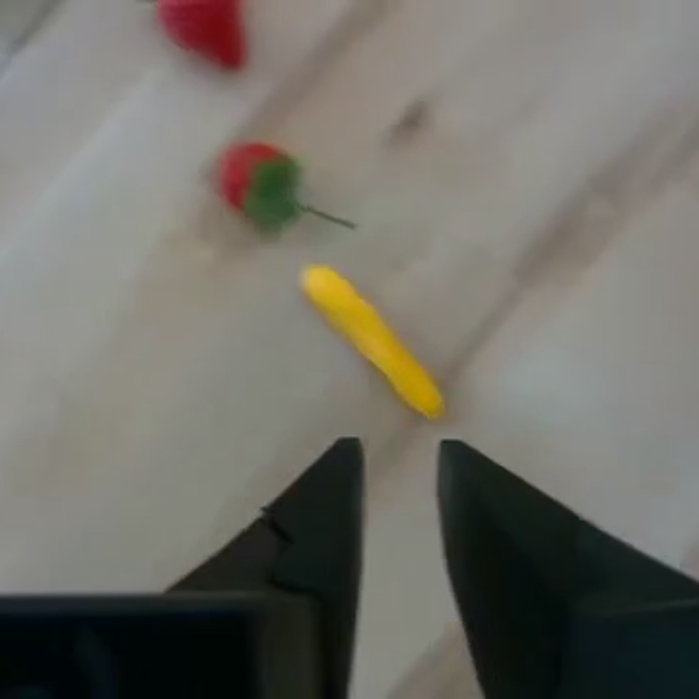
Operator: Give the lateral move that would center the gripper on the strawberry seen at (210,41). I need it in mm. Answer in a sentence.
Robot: The sideways correction needed to align the end effector with the strawberry seen at (210,41) is 58 millimeters left.
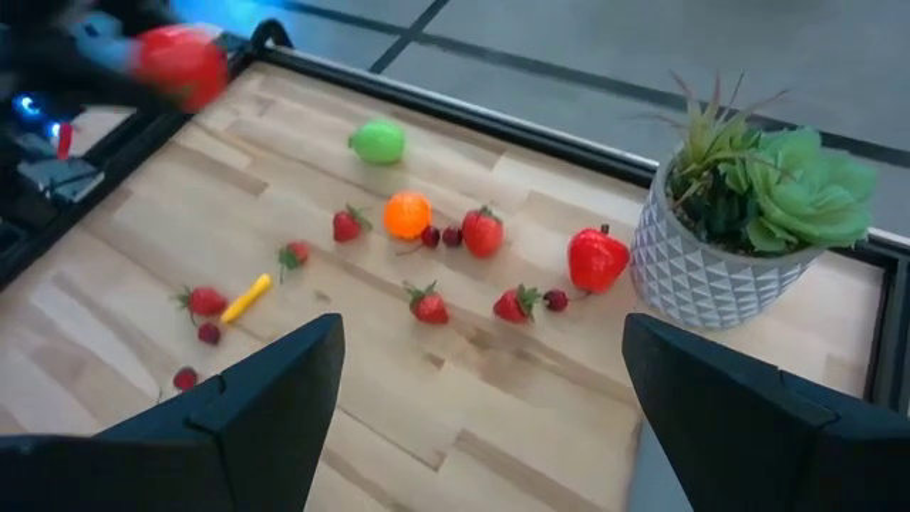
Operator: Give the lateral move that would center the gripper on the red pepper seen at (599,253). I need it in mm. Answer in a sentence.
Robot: The sideways correction needed to align the end effector with the red pepper seen at (599,253) is 124 millimeters right.
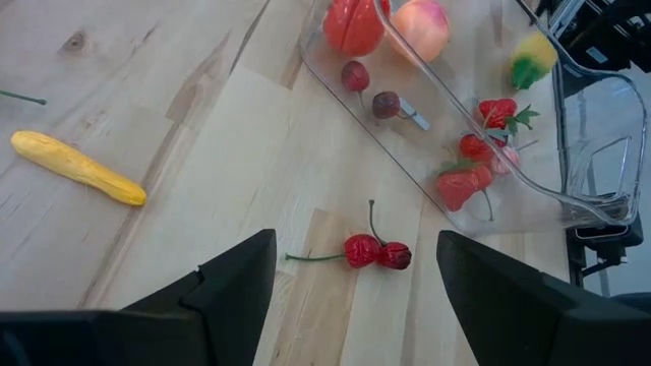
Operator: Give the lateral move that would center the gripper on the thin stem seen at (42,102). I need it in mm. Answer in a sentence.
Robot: The sideways correction needed to align the end effector with the thin stem seen at (42,102) is 166 millimeters left.
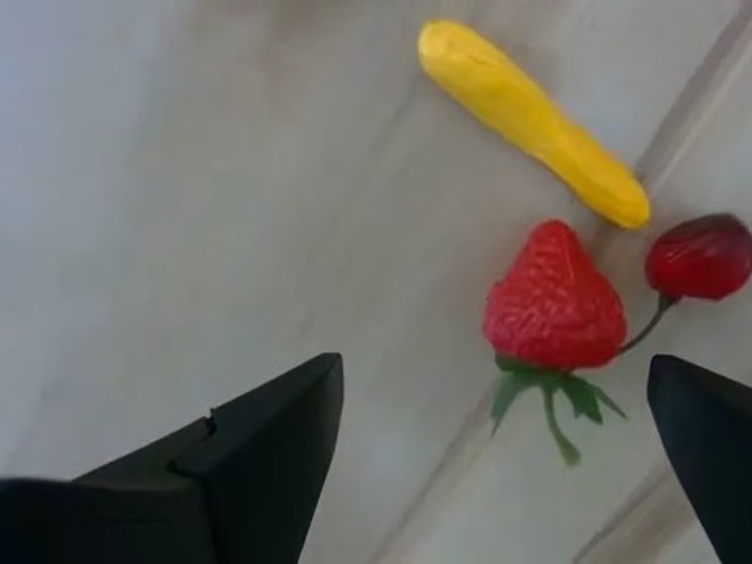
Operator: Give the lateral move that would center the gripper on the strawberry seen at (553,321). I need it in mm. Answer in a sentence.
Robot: The sideways correction needed to align the end effector with the strawberry seen at (553,321) is 11 millimeters right.
